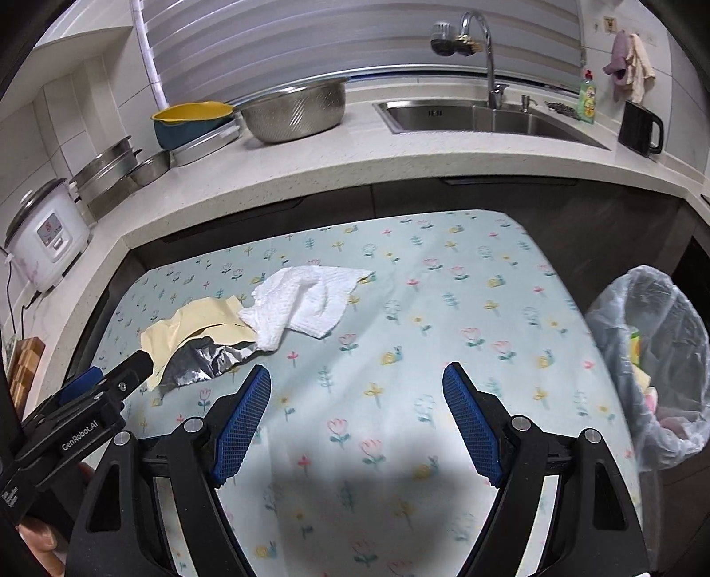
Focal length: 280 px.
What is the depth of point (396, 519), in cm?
13.9
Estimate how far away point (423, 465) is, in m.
0.16
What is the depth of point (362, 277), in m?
0.29
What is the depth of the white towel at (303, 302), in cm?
28.2
